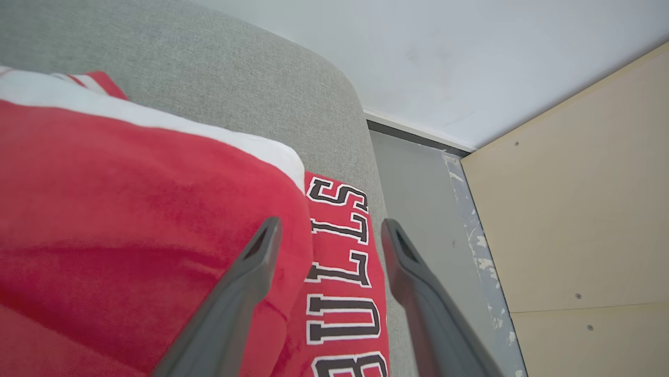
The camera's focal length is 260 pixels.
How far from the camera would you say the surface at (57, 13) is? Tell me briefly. That's 17.3 cm.
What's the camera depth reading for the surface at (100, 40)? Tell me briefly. It's about 18.1 cm away.
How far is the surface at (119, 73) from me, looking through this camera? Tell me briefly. 17.8 cm or so.
